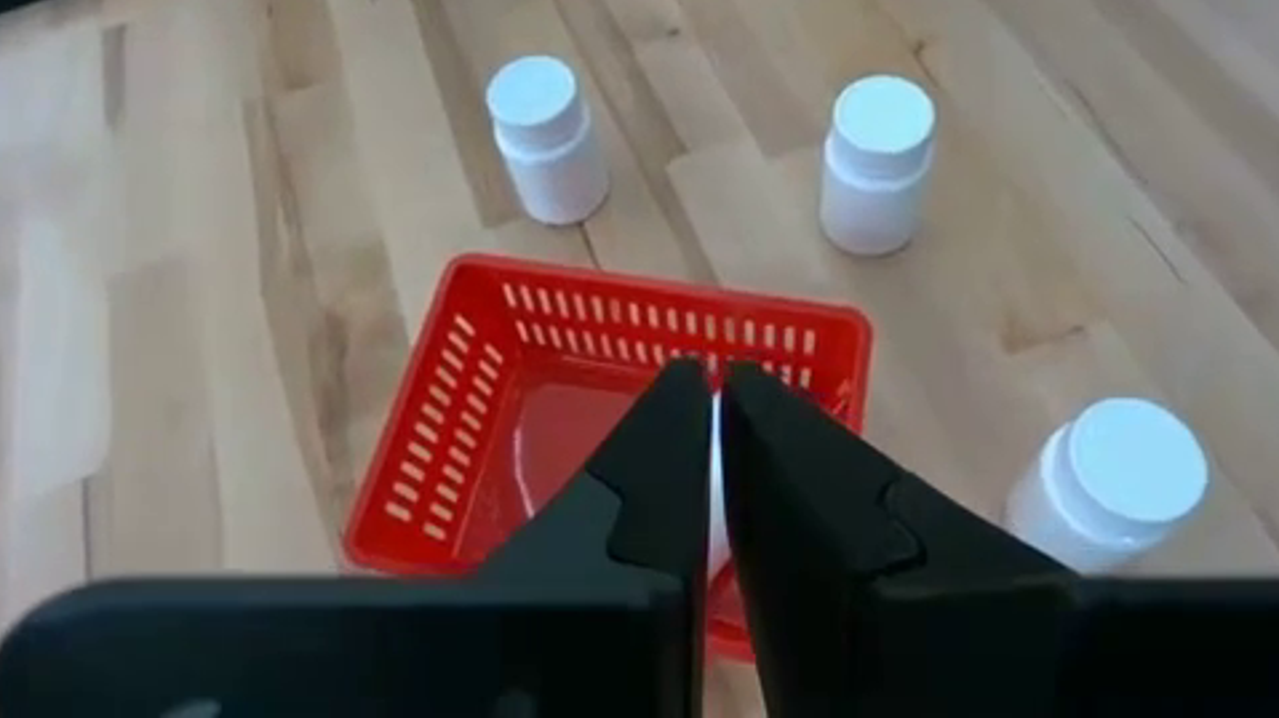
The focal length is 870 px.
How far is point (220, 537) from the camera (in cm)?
33.5
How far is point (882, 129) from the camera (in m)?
0.307
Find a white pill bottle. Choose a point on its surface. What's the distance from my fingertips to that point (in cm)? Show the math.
Where the fingertips would meet: at (715, 396), depth ≈ 11.0 cm
White pill bottle: at (879, 148), depth ≈ 30.4 cm
Forward = object depth - fingertip depth = 30.4 - 11.0 = 19.4 cm
Right of the fingertips ≈ 7.6 cm
Down from the fingertips ≈ -5.3 cm
Straight-line distance = √(forward² + right² + down²) = √(19.4² + 7.6² + (-5.3)²) = 21.5 cm
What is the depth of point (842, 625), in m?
0.060
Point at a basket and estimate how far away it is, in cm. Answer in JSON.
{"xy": [548, 345], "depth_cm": 34.9}
